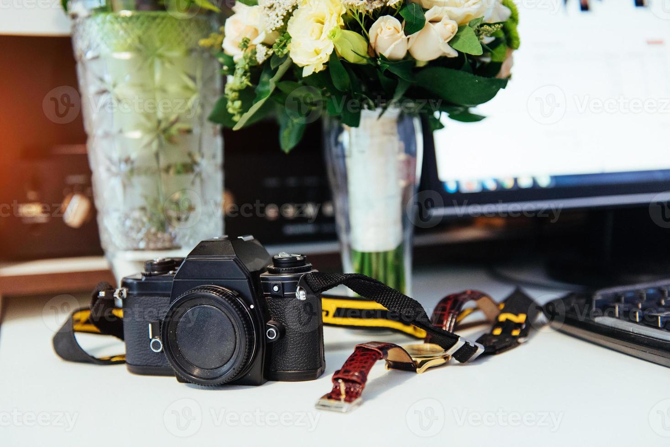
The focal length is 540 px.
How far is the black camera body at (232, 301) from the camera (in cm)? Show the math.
Endpoints: (116, 303), (321, 303)
Real size ≈ 16.0 cm
Apparent size = 321 − 116 = 205 px
Distance from the camera = focal length × real size / apparent size = 540 × 16.0 / 205 = 42.1 cm
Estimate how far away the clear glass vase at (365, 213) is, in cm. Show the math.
Endpoints: (396, 108), (396, 290)
Real size ≈ 19.0 cm
Apparent size = 290 − 108 = 182 px
Distance from the camera = focal length × real size / apparent size = 540 × 19.0 / 182 = 56.4 cm
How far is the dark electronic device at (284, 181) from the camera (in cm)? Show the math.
Endpoints: (273, 121), (273, 245)
Real size ≈ 17.9 cm
Apparent size = 245 − 121 = 124 px
Distance from the camera = focal length × real size / apparent size = 540 × 17.9 / 124 = 78.0 cm
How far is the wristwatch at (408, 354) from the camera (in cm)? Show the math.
Endpoints: (315, 405), (499, 304)
Real size ≈ 17.4 cm
Apparent size = √((499 − 315)² + (405 − 304)²) = 210 px
Distance from the camera = focal length × real size / apparent size = 540 × 17.4 / 210 = 44.7 cm
